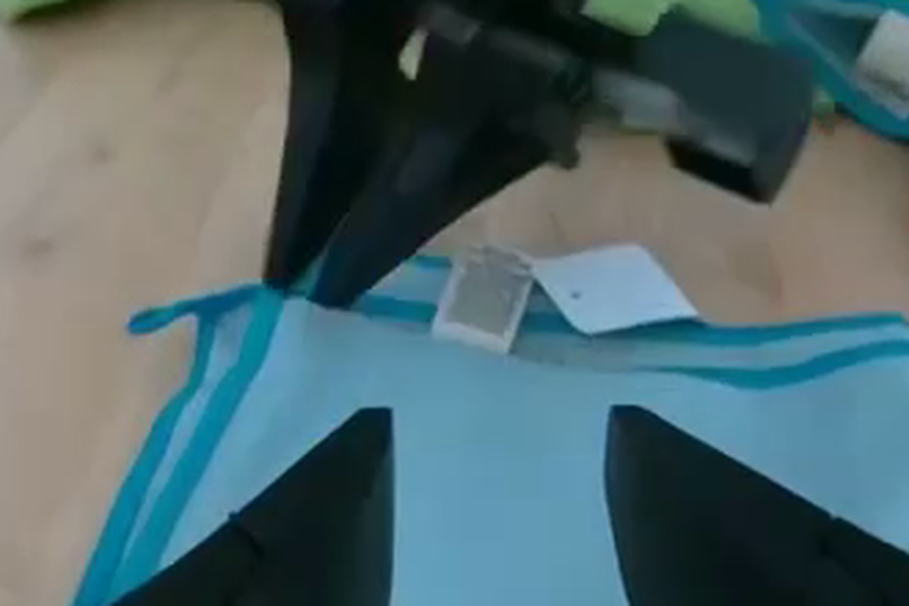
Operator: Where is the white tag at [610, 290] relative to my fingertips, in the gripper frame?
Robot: 0.047 metres to the right, then 0.036 metres down, then 0.162 metres forward
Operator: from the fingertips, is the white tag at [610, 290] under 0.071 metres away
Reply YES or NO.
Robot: NO
